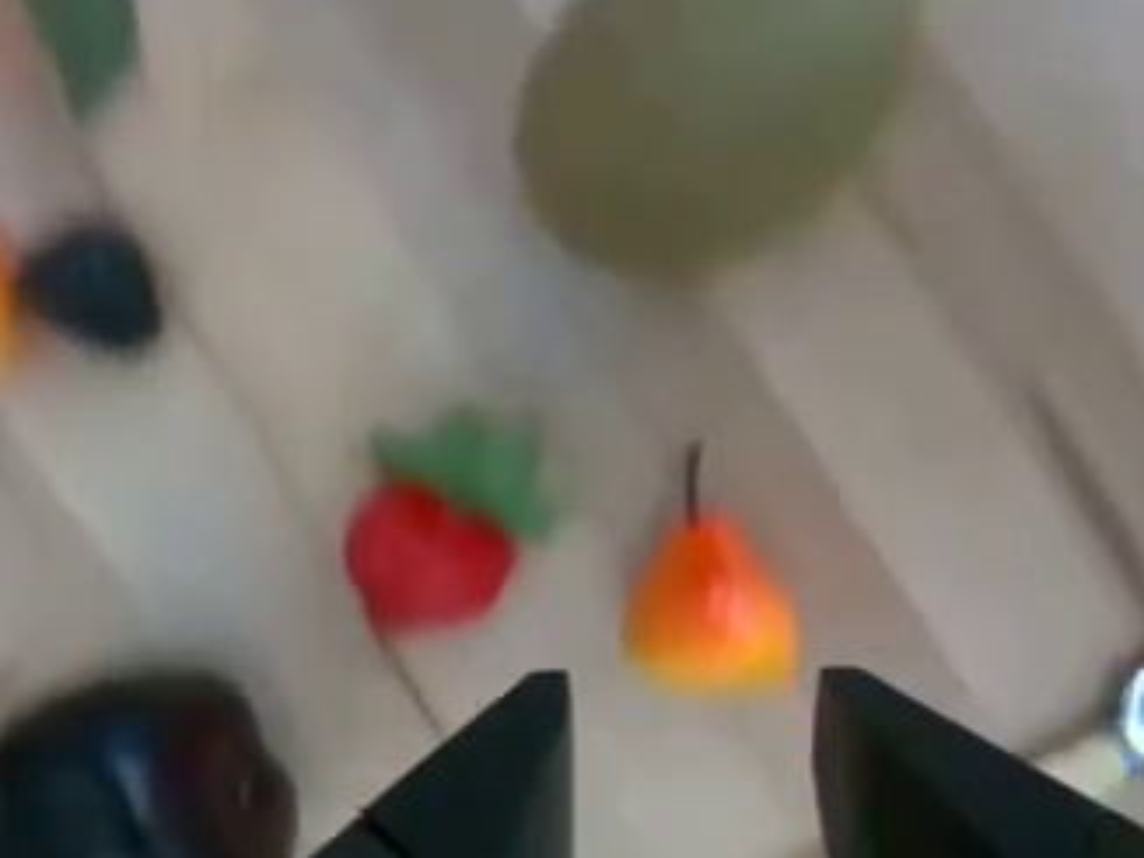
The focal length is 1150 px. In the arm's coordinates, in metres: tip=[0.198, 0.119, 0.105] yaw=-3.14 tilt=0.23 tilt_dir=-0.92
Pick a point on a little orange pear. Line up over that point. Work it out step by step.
Little orange pear: at (711, 642)
Going straight down, the gripper lands at: (751, 538)
Gap right in the picture: about -0.006 m
Gap up in the picture: about -0.016 m
Picture right, in the arm's axes = (cos(yaw), sin(yaw)) = (cos(-3.14), sin(-3.14)) = (-1.000, -0.002)
Picture up, in the arm's axes = (-sin(yaw), cos(yaw)) = (0.002, -1.000)
Move = gap right * picture right + gap up * picture up = -0.006 * (-1.000, -0.002) + (-0.016) * (0.002, -1.000) = (0.006, 0.016) m
New position = tip + move = (0.198, 0.119) + (0.006, 0.016) = (0.204, 0.135) m
Distance to move = sqrt(0.006^2 + 0.016^2) = 0.017 m
Lined up to begin with (within 0.02 m)? 0.017 < 0.02, so yes
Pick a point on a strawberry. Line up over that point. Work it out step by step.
Strawberry: at (442, 523)
Going straight down, the gripper lands at: (751, 538)
Gap right in the picture: about -0.055 m
Gap up in the picture: about 0.004 m
Picture right, in the arm's axes = (cos(yaw), sin(yaw)) = (cos(-3.14), sin(-3.14)) = (-1.000, -0.002)
Picture up, in the arm's axes = (-sin(yaw), cos(yaw)) = (0.002, -1.000)
Move = gap right * picture right + gap up * picture up = -0.055 * (-1.000, -0.002) + 0.004 * (0.002, -1.000) = (0.055, -0.004) m
New position = tip + move = (0.198, 0.119) + (0.055, -0.004) = (0.253, 0.115) m
Distance to move = sqrt(0.055^2 + (-0.004)^2) = 0.055 m
Lined up to begin with (within 0.02 m)? 0.055 >= 0.02, so no
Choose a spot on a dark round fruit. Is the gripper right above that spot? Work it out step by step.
Dark round fruit: at (131, 807)
Going straight down, the gripper lands at: (751, 538)
Gap right in the picture: about -0.103 m
Gap up in the picture: about -0.042 m
Picture right, in the arm's axes = (cos(yaw), sin(yaw)) = (cos(-3.14), sin(-3.14)) = (-1.000, -0.002)
Picture up, in the arm's axes = (-sin(yaw), cos(yaw)) = (0.002, -1.000)
Move = gap right * picture right + gap up * picture up = -0.103 * (-1.000, -0.002) + (-0.042) * (0.002, -1.000) = (0.103, 0.042) m
New position = tip + move = (0.198, 0.119) + (0.103, 0.042) = (0.301, 0.161) m
Distance to move = sqrt(0.103^2 + 0.042^2) = 0.111 m
Lined up (within 0.02 m)? 0.111 >= 0.02, so no
